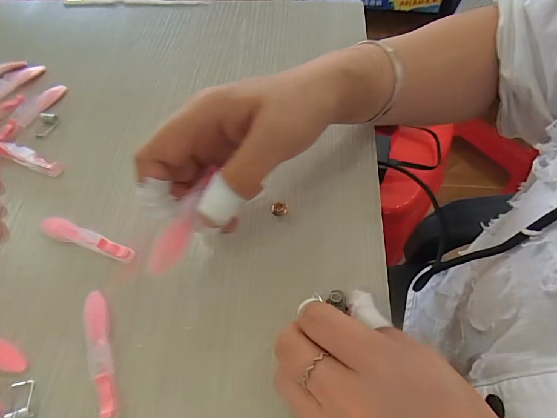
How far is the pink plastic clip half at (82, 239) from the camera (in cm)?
26.5
